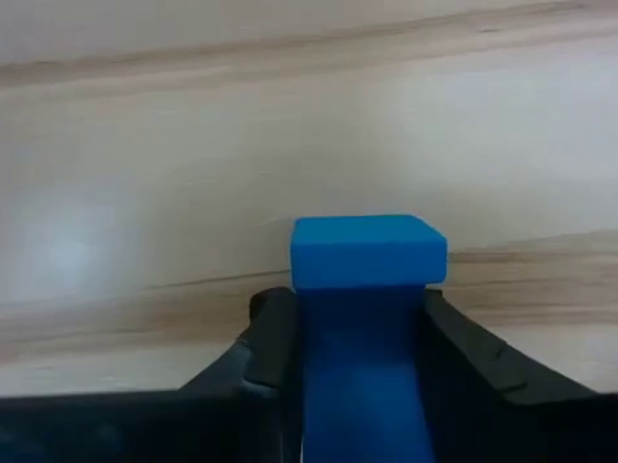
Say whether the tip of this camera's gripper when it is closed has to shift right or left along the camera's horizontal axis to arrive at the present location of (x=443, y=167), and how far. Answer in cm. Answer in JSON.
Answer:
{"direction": "right", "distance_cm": 1.8}

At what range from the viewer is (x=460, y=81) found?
0.316 feet

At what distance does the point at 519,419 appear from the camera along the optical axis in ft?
0.169

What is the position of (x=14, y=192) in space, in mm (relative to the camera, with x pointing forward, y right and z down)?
(102, -70, -9)

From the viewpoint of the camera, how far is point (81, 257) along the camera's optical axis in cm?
10.5

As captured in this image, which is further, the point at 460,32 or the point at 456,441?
the point at 460,32

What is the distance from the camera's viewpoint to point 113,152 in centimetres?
10.0

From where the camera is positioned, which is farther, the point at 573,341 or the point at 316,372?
the point at 573,341

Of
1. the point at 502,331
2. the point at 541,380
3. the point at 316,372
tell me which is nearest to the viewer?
the point at 541,380

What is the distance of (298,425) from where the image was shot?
69mm

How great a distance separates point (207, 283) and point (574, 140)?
0.320 ft

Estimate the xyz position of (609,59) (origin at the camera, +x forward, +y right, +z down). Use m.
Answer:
(0.095, 0.071, -0.041)

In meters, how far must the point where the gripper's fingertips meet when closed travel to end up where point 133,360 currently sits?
0.062

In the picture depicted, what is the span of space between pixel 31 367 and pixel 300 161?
0.089 meters

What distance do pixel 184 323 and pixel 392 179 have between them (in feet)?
0.210

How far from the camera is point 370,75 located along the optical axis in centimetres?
9.6

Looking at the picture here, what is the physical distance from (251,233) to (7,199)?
0.059 m

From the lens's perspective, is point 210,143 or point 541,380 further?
point 210,143

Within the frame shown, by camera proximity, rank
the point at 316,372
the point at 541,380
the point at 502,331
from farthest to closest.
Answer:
the point at 502,331, the point at 316,372, the point at 541,380

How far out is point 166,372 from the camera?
111 millimetres

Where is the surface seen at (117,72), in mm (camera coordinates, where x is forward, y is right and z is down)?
(96, -43, -36)

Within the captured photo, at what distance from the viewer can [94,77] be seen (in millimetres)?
97

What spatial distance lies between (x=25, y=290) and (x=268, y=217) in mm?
64

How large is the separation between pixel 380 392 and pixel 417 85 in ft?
0.228

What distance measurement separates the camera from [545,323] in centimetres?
10.8

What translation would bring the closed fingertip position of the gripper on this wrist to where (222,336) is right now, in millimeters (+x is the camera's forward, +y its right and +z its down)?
(0, -37, 7)
